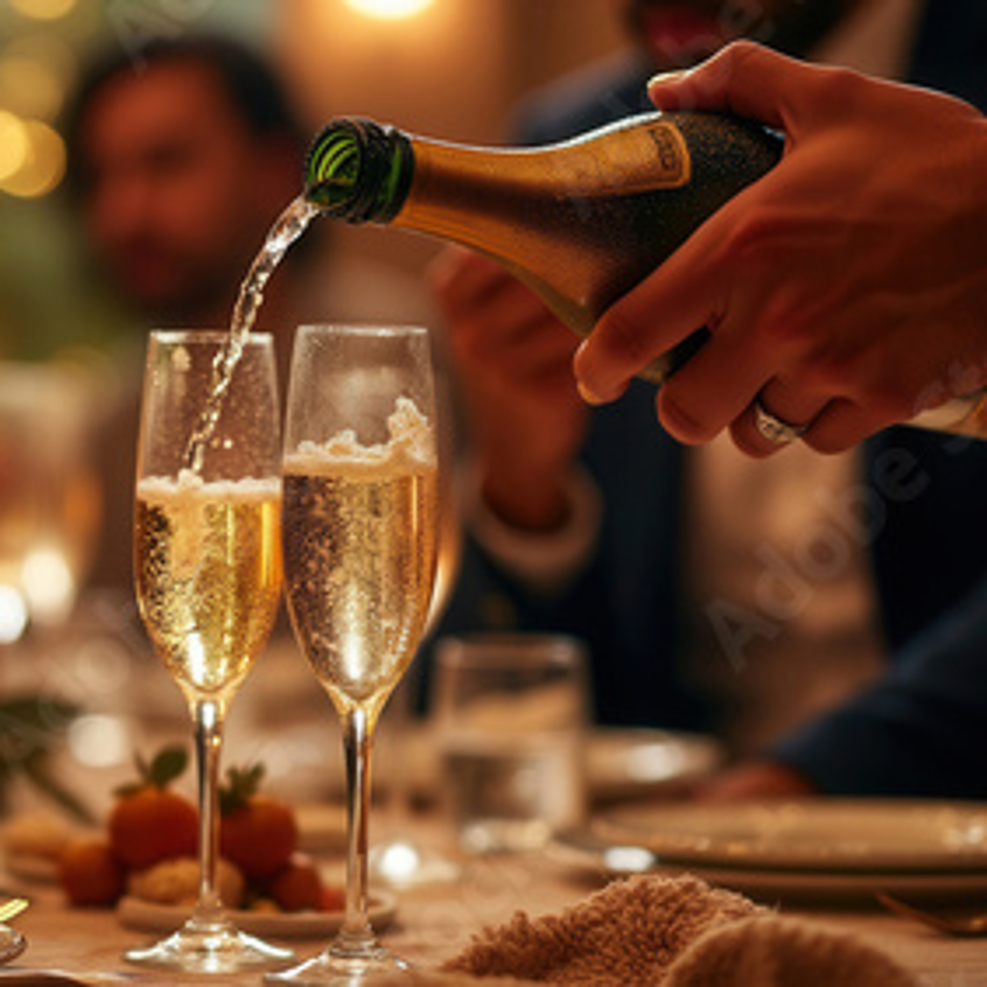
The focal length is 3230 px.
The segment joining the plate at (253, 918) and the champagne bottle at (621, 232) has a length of 29.2 cm.
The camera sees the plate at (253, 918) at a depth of 121.4 cm.
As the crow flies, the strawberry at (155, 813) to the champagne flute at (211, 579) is 15.5 cm.
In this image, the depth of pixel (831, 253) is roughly 113.4 cm.
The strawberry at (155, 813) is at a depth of 127.8 cm.
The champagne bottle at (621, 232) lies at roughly 120.9 cm from the camera.
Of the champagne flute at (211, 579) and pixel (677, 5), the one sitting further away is pixel (677, 5).
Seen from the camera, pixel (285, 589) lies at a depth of 115.7 cm.
